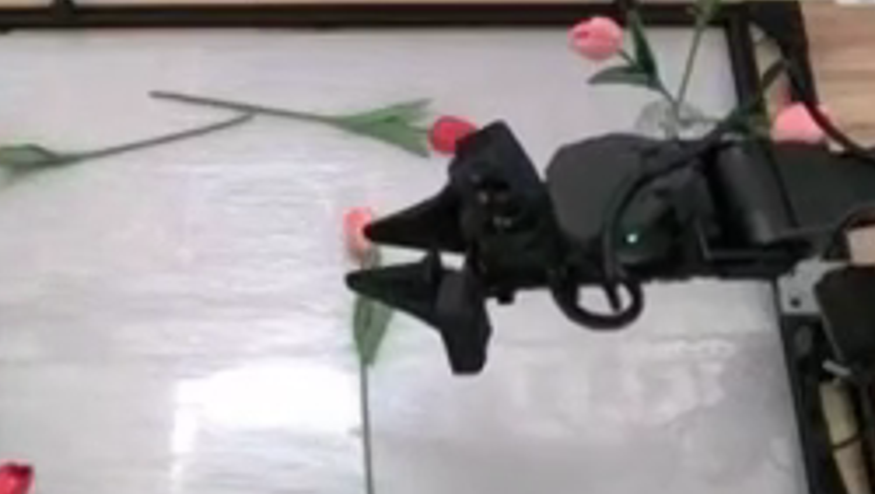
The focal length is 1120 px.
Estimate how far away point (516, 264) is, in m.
0.682
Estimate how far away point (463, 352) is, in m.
0.644
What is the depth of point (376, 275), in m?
0.706
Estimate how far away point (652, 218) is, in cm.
58.3
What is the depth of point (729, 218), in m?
0.645
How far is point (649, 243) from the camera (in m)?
0.610
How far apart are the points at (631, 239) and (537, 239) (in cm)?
8.5
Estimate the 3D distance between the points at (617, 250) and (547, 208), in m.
0.074
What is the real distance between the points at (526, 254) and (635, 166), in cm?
10.7
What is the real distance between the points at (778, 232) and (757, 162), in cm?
4.4
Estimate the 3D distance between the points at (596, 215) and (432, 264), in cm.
11.8
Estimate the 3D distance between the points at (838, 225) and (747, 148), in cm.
6.5
